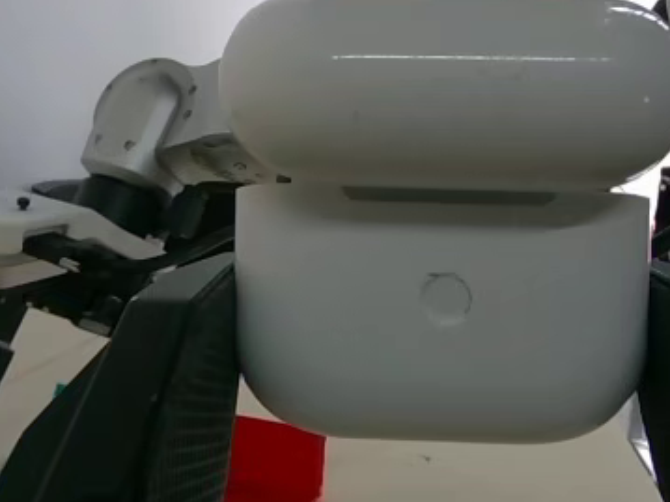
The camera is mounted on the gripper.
From the camera's point of view, which is nearer: the spot at pixel 105,301 or the spot at pixel 512,193? Use a full sentence.
=> Of the spot at pixel 105,301 and the spot at pixel 512,193, nearest the camera position is the spot at pixel 512,193.
Range to the case @ 437,312? Use a full sentence.
=> Along the camera's viewing axis, the case @ 437,312 is 8.5 cm out.
Compared with the spot at pixel 224,385, is the spot at pixel 209,174 farther from the camera? Return a boolean.
=> True
Estimate the distance from the camera to the spot at pixel 236,318. Use a full sentence.
=> Seen from the camera, the spot at pixel 236,318 lies at a depth of 9.2 cm.
Depth estimate for the spot at pixel 461,377, please. Use a full sentence.
=> Seen from the camera, the spot at pixel 461,377 lies at a depth of 8.4 cm.
How far into the scene is the spot at pixel 657,125, counting from the camera? Use a full sentence.
=> In this image, the depth of the spot at pixel 657,125 is roughly 7.2 cm.
How far do you reckon the spot at pixel 209,174 is from the case @ 437,312? Use a full sentence.
=> The distance of the spot at pixel 209,174 from the case @ 437,312 is about 26.8 cm.
